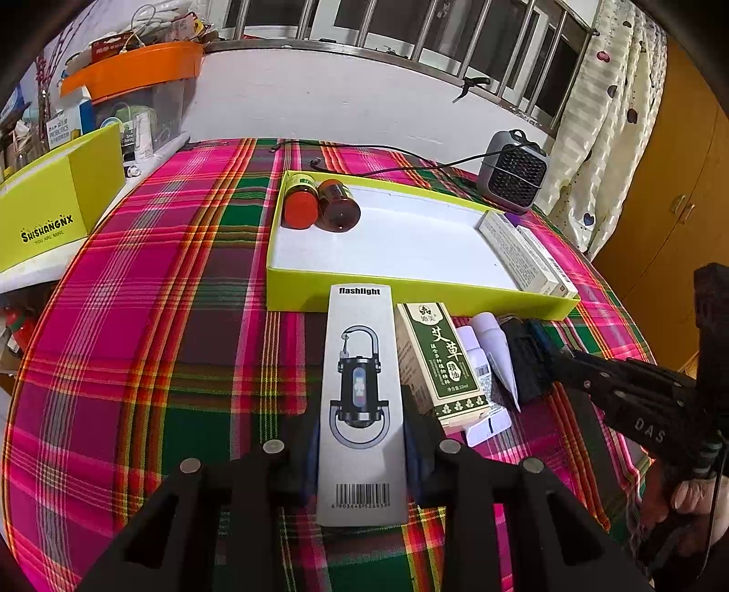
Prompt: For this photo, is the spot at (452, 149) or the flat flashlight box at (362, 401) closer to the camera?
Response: flat flashlight box at (362, 401)

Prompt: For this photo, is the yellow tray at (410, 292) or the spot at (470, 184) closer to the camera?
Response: yellow tray at (410, 292)

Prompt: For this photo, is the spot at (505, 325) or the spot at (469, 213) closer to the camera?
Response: spot at (505, 325)

